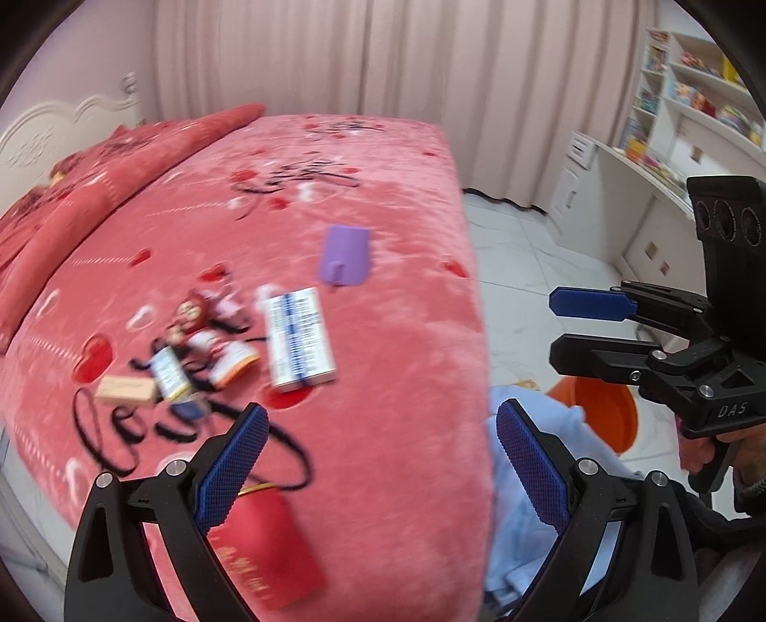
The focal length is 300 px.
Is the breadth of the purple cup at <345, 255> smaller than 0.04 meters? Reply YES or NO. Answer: NO
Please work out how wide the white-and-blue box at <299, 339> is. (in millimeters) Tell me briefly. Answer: In reality, the white-and-blue box at <299, 339> is 61 millimeters wide.
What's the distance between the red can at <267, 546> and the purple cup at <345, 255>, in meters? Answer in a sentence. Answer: The distance of the red can at <267, 546> from the purple cup at <345, 255> is about 0.313 meters.
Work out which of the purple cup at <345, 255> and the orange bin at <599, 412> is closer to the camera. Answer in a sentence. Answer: Of the two, the purple cup at <345, 255> and the orange bin at <599, 412>, the one nearest the camera is the purple cup.
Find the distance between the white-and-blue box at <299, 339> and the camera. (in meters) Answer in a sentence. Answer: The white-and-blue box at <299, 339> appears at a camera distance of 0.283 meters.
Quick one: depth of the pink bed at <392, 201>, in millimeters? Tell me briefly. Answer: The depth of the pink bed at <392, 201> is 534 millimeters.
